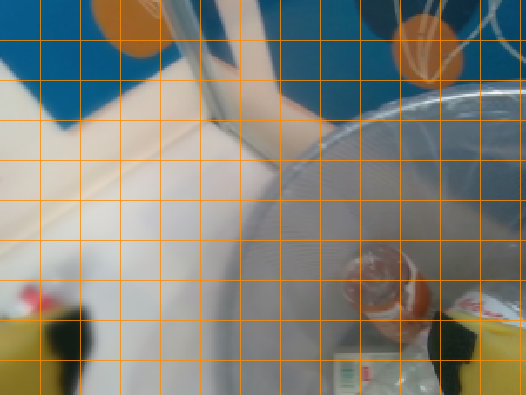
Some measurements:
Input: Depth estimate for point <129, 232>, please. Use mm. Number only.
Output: 582
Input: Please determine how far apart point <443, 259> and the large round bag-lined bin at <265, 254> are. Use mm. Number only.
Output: 197
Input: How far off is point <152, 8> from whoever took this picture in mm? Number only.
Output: 571
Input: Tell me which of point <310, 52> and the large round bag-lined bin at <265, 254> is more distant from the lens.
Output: point <310, 52>
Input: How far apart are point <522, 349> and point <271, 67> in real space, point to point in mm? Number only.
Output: 455
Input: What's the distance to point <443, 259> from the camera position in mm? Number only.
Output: 306
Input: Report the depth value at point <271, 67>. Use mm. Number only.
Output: 475
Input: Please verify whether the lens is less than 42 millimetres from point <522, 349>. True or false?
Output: false
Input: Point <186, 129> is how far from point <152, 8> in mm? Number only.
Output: 234
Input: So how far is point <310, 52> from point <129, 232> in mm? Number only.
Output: 406
